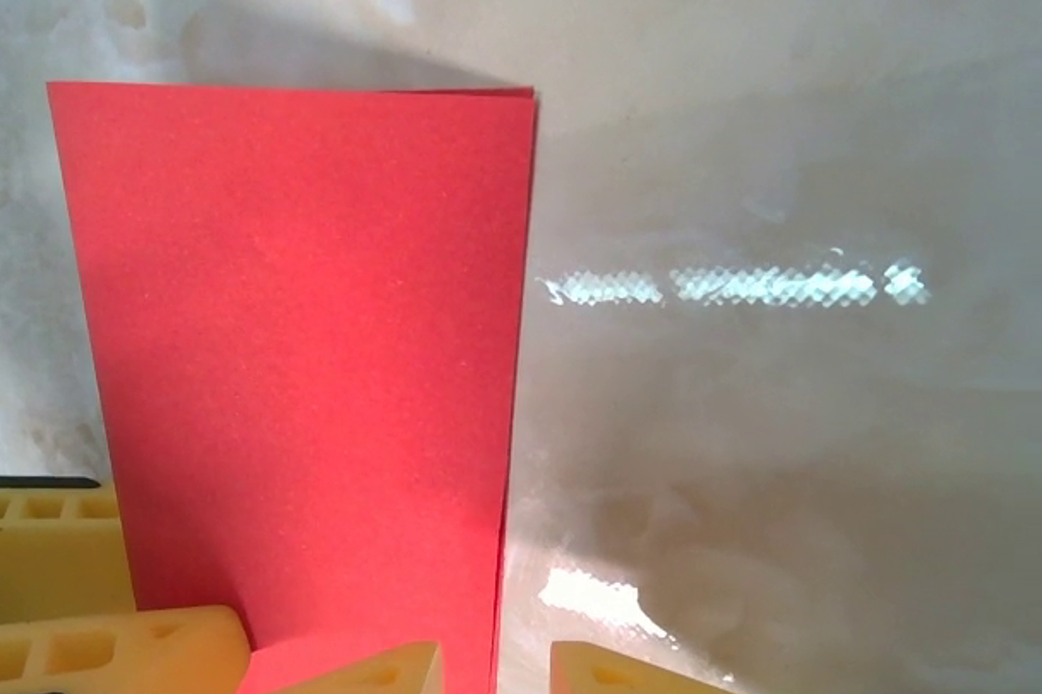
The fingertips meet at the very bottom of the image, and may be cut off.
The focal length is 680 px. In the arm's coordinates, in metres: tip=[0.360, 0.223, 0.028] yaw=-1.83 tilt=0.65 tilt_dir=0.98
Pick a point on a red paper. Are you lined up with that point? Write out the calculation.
Red paper: at (300, 257)
Where the gripper would land, going straight down: (566, 613)
Offset right in the image ≈ -0.039 m
Offset up in the image ≈ 0.056 m
Image right, in the arm's axes = (cos(yaw), sin(yaw)) = (cos(-1.83), sin(-1.83)) = (-0.256, -0.967)
Image up, in the arm's axes = (-sin(yaw), cos(yaw)) = (0.967, -0.256)
Move = offset right · image right + offset up · image up = -0.039 · (-0.256, -0.967) + 0.056 · (0.967, -0.256) = (0.064, 0.023) m
Goal = tip + move = (0.360, 0.223) + (0.064, 0.023) = (0.424, 0.246) m
Distance to move = √(0.064² + 0.023²) = 0.068 m
Lined up (within 0.02 m)? 0.068 ≥ 0.02, so no
